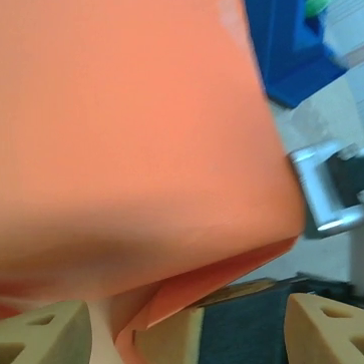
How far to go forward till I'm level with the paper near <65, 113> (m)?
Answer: roughly 0.027 meters
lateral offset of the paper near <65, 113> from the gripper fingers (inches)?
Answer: left: 1.2 inches
